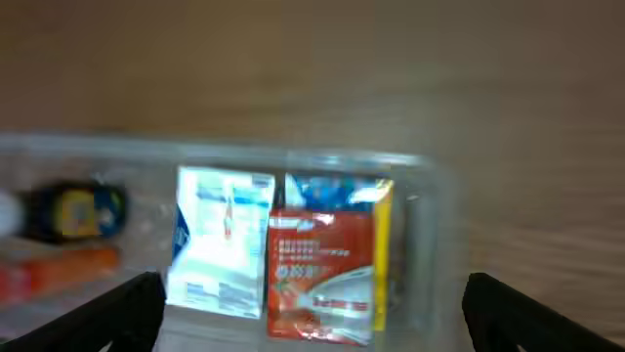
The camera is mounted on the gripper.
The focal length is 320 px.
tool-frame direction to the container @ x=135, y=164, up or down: down
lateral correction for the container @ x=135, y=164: left
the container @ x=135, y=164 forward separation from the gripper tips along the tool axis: 20.8 centimeters
